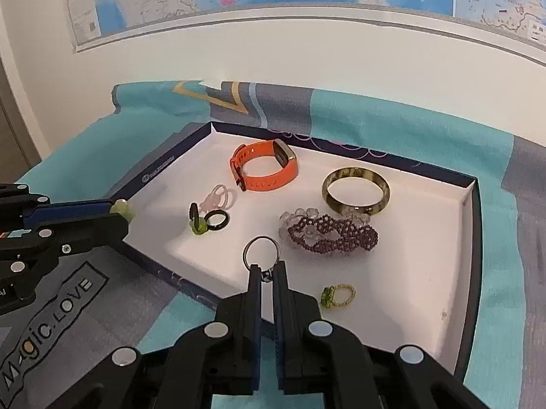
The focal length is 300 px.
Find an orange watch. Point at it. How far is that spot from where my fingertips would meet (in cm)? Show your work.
Where the fingertips would meet: at (266, 281), depth ≈ 12.9 cm
Orange watch: at (277, 149), depth ≈ 29.6 cm
Ahead = object depth - fingertip depth = 29.6 - 12.9 = 16.7 cm
Right of the fingertips ≈ 1.2 cm
Down from the fingertips ≈ -8.9 cm
Distance = √(ahead² + right² + down²) = √(16.7² + 1.2² + (-8.9)²) = 19.0 cm
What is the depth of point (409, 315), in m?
0.164
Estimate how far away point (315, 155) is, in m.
0.290
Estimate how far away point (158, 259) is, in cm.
22.6
